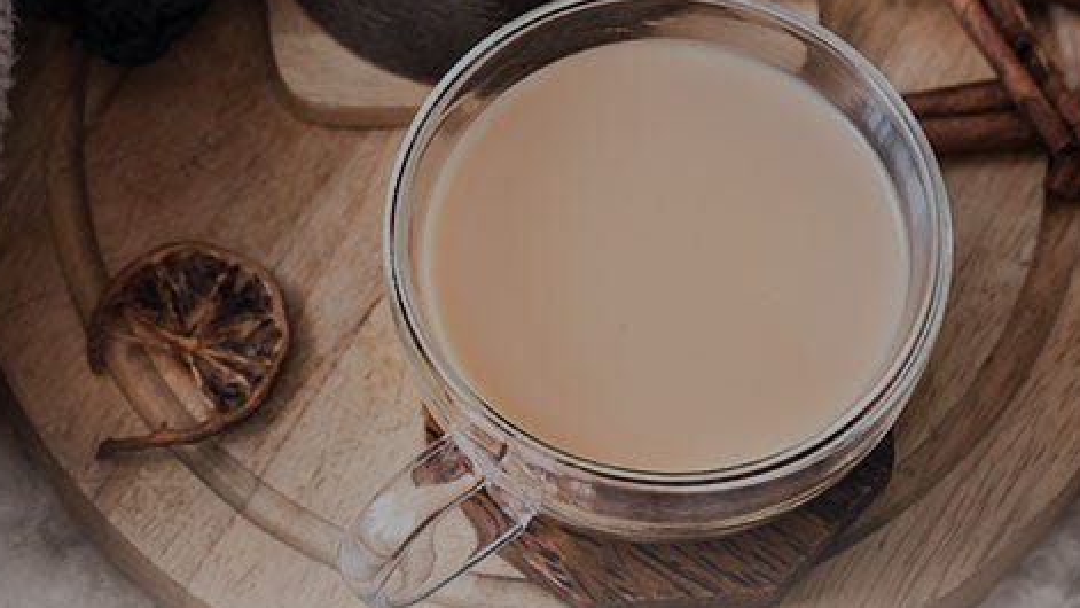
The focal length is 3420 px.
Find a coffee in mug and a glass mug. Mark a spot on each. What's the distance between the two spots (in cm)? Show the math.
Coffee in mug: at (663, 255), depth: about 65.7 cm
Glass mug: at (544, 466), depth: about 63.5 cm
Gap across the image: about 4.6 cm
Depth gap = 65.7 - 63.5 = 2.2 cm
Straight-line distance = sqrt(gap across the image^2 + depth gap^2) = sqrt(4.6^2 + 2.2^2) = 5.1 cm
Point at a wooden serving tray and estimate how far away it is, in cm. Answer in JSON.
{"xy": [370, 423], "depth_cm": 69.5}
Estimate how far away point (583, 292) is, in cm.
65.8
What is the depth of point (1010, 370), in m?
0.690
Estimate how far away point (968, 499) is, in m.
0.683
